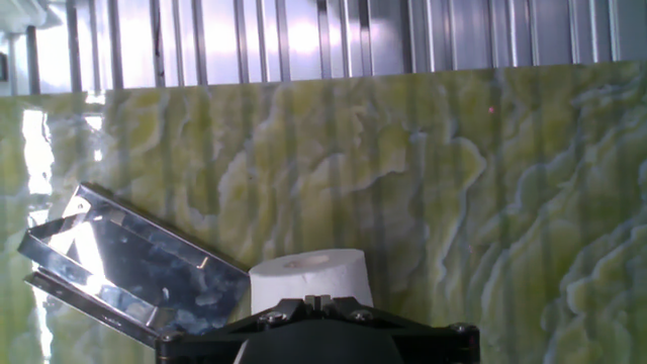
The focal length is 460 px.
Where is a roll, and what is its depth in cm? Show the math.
Position in the image: (321, 272)
Endpoints: (251, 284), (367, 276)
Size in pixels = sqrt((367 - 251)^2 + (284 - 276)^2) = 116 px
Physical size: about 9.2 cm
Depth = focal length * physical size / size in pixels = 460 * 9.2 / 116 = 36.5 cm
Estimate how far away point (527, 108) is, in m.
0.44
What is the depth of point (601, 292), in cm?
44.3
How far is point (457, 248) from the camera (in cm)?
44.0
